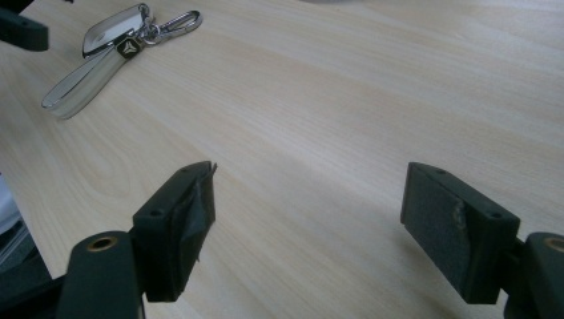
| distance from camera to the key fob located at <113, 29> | 25.5 cm |
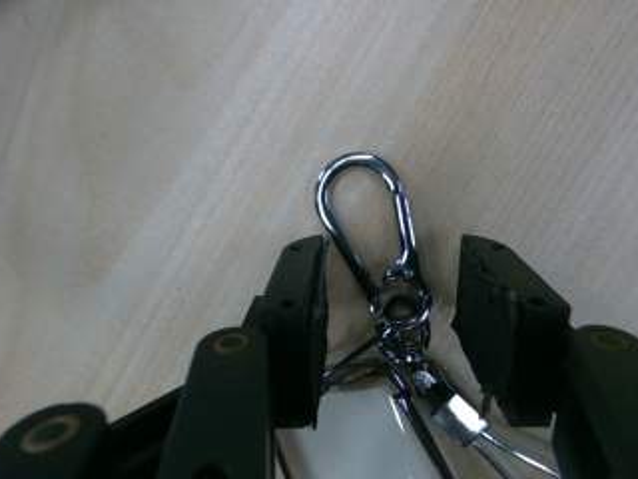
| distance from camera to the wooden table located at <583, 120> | 10.2 cm |
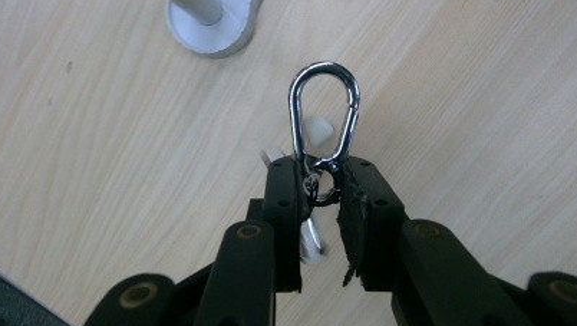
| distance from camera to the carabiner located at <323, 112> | 22.1 cm |
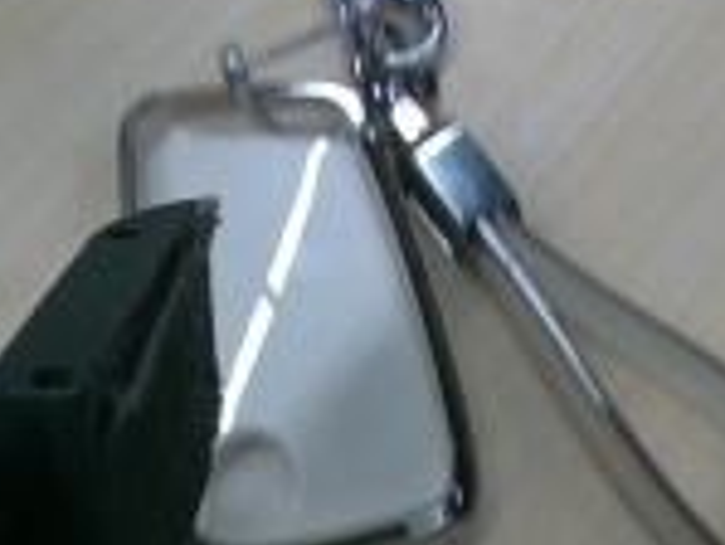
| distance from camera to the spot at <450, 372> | 14.2 cm |
